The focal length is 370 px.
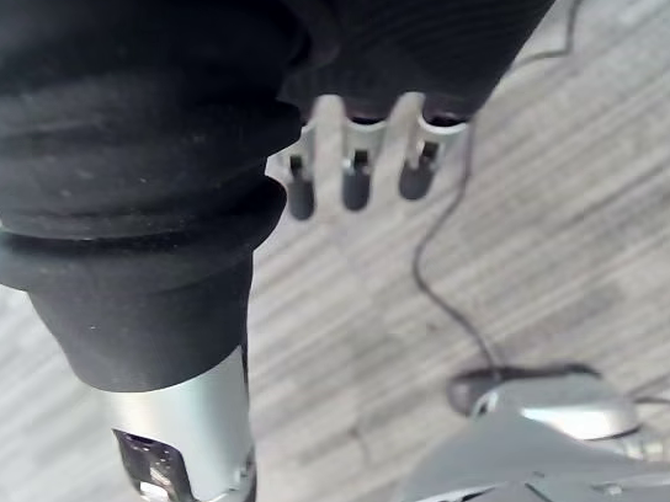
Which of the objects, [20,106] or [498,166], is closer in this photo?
[20,106]

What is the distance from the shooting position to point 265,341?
23.99 inches

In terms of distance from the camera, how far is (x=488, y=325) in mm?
502

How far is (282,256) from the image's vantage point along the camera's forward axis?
609 millimetres

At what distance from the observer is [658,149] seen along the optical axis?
1.474ft

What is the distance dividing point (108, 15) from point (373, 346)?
0.55 m

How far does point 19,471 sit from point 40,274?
1.07m

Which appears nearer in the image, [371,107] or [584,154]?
[371,107]

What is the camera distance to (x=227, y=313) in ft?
0.23

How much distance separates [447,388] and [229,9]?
1.782 ft

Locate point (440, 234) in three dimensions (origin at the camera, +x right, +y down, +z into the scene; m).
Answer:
(0.150, -0.024, 0.531)

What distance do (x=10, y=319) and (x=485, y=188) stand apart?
1.01 metres

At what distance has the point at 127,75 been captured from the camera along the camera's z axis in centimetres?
4.2

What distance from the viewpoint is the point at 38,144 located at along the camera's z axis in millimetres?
45

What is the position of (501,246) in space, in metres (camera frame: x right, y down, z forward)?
(0.226, -0.006, 0.503)

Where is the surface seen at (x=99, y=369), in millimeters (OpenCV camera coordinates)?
(-41, 21, 65)

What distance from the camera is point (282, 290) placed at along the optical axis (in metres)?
0.60

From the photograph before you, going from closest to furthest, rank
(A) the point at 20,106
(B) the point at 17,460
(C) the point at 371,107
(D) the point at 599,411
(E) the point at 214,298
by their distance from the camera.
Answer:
(A) the point at 20,106 < (E) the point at 214,298 < (C) the point at 371,107 < (D) the point at 599,411 < (B) the point at 17,460

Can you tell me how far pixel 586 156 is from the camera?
0.47m

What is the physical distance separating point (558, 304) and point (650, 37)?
353 millimetres

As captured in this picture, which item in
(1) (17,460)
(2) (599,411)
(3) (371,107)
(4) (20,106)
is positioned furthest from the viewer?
(1) (17,460)

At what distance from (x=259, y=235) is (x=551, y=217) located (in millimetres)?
515

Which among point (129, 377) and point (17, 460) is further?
point (17, 460)
